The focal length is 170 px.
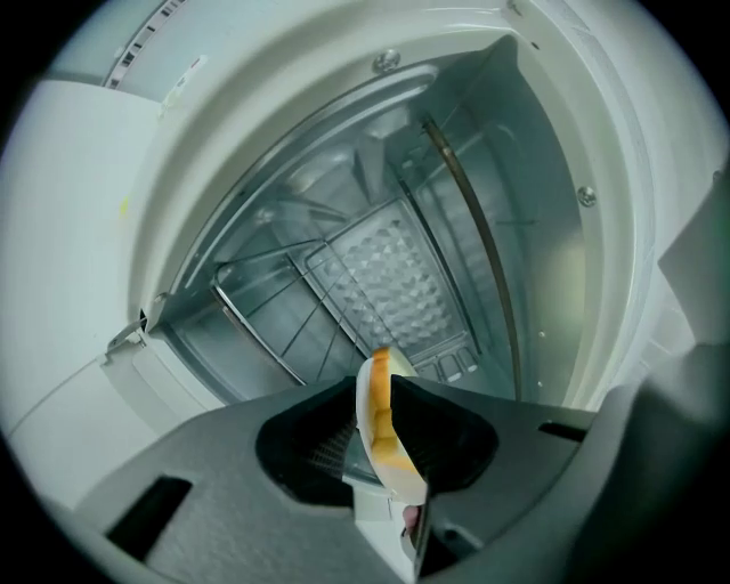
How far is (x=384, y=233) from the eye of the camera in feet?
0.83

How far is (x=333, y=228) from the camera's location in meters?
0.25

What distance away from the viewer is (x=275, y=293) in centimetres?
21.1

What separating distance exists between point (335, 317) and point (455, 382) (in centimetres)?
23.8

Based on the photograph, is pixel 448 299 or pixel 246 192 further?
pixel 448 299

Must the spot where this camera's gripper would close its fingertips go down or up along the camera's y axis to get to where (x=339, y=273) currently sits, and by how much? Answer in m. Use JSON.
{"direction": "up", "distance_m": 0.086}

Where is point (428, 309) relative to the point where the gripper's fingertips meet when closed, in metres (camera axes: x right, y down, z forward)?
(0.099, -0.022, 0.191)

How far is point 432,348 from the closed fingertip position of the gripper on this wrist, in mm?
257

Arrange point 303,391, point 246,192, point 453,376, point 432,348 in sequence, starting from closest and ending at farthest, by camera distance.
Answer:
point 246,192
point 303,391
point 453,376
point 432,348

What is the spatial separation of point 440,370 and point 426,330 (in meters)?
0.08

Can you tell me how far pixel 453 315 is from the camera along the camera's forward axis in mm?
300

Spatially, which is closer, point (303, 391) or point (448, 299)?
point (303, 391)

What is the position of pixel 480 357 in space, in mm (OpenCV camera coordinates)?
(194, 113, 258)

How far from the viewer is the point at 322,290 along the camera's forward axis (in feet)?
0.96

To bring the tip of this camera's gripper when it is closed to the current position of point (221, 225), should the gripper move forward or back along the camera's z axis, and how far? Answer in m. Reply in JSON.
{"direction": "back", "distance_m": 0.060}

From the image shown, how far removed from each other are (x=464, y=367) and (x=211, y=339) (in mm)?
345

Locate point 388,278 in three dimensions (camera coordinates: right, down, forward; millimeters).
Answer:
(32, -23, 284)

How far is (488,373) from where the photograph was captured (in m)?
0.23

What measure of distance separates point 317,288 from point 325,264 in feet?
0.14

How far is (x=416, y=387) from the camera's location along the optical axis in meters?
0.08

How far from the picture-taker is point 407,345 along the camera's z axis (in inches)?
13.04

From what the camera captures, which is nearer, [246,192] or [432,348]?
[246,192]

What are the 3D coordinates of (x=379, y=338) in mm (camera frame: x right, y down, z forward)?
(20, 90, 329)

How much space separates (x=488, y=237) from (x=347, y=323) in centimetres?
27.0

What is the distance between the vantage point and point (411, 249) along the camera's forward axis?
26.2 centimetres

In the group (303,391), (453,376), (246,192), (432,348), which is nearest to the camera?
(246,192)

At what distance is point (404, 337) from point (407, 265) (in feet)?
0.47
